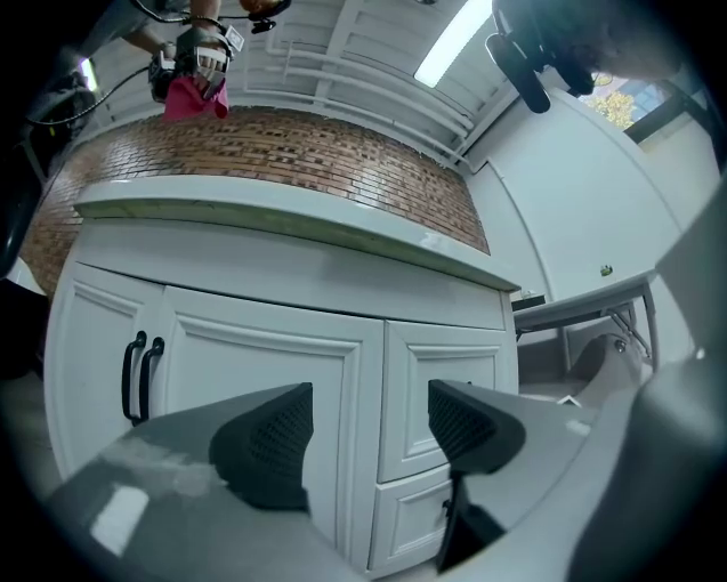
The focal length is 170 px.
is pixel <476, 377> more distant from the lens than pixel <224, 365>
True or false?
true

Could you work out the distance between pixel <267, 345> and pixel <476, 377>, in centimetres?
roughly 32.3cm

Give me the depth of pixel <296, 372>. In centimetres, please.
roughly 17.3cm

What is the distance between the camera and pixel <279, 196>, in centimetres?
roughly 18.1cm

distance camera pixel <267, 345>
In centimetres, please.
roughly 17.0cm

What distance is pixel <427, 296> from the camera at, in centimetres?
roughly 25.8cm

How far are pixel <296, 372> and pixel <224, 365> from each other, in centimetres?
roughly 8.1cm

